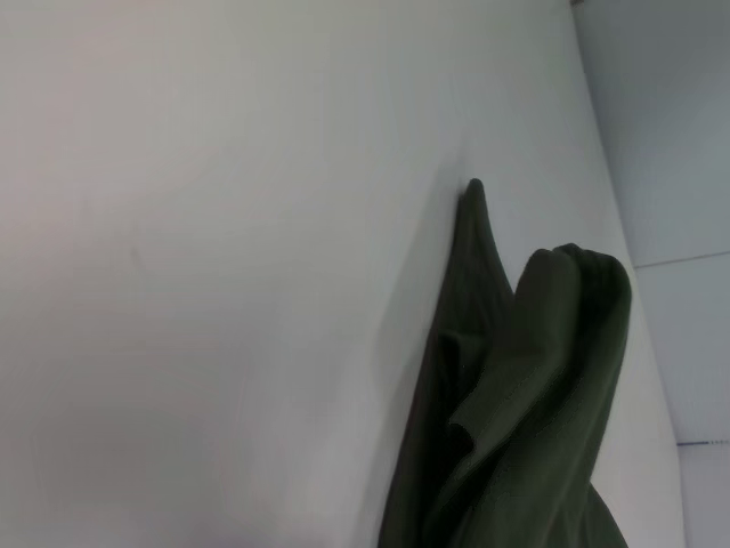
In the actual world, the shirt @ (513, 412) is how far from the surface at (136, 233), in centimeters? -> 15.2
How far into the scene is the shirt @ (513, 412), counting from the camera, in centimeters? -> 24.5
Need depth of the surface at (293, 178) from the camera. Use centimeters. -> 21.1
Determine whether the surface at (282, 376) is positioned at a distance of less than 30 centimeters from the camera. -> Yep
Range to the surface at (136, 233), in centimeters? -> 14.8
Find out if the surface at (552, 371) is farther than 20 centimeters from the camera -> Yep
